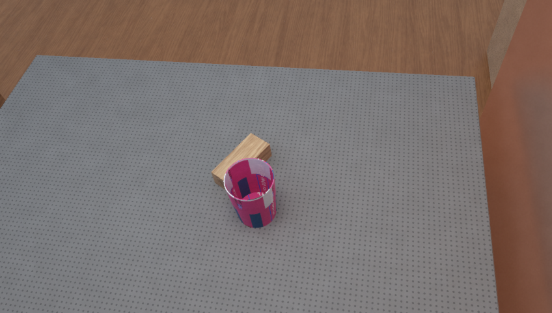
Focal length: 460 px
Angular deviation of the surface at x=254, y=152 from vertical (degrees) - 90 deg
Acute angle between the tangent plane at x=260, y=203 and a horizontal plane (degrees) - 88 deg
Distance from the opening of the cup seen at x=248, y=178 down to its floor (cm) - 11.4cm
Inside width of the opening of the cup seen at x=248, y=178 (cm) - 9.2cm
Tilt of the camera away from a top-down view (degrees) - 36 deg
